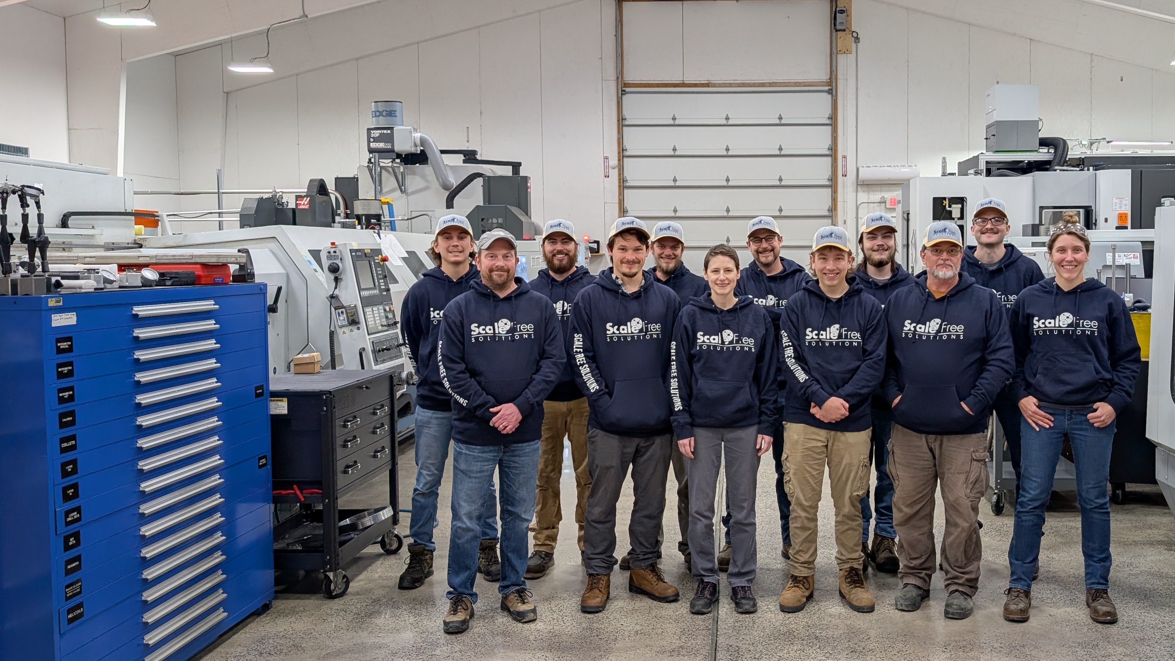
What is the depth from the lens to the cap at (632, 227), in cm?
473.0
